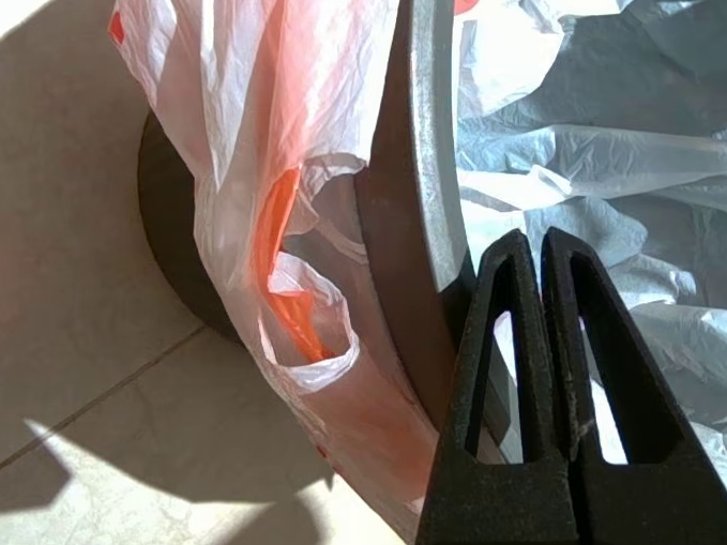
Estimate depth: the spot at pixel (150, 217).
36 cm

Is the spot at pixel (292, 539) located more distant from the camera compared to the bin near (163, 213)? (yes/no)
yes

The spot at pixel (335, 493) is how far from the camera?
43 cm

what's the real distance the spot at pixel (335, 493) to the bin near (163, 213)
19 cm

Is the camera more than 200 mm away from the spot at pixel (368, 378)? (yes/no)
no

